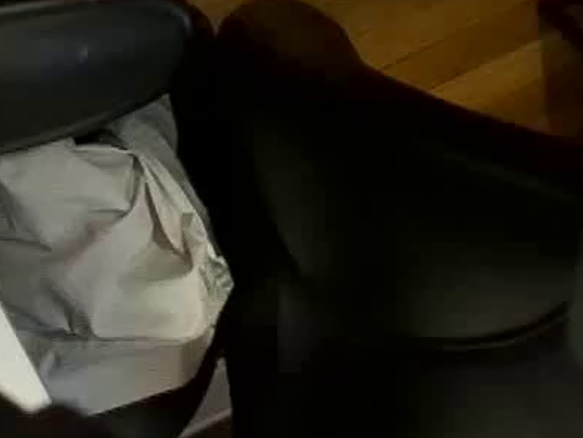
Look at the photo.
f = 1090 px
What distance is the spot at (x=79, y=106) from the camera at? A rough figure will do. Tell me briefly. The camera is separated from the spot at (x=79, y=106) by 60 centimeters.
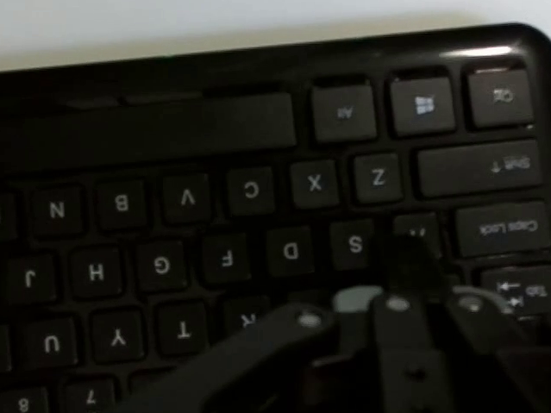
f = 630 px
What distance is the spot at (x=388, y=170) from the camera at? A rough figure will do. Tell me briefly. The camera is separated from the spot at (x=388, y=170) by 19 centimeters.
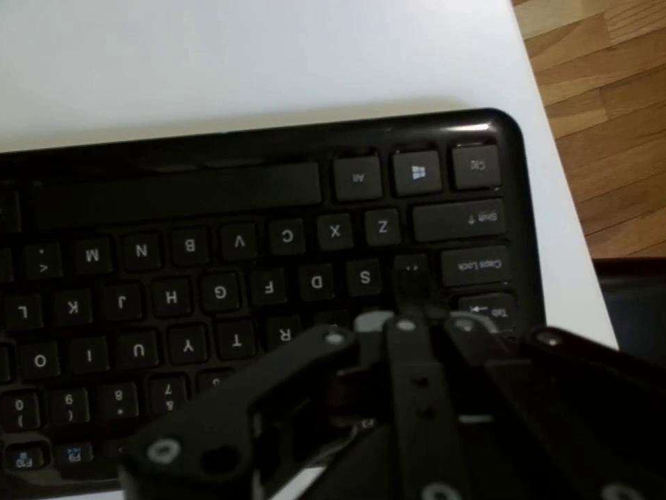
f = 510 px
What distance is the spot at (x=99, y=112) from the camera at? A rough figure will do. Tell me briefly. The camera is separated from the spot at (x=99, y=112) by 21 centimeters.
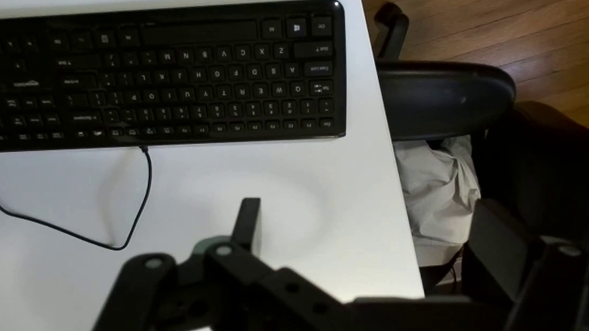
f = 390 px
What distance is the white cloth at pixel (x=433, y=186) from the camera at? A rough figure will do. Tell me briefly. The camera is separated from the white cloth at pixel (x=433, y=186) by 65 centimeters.
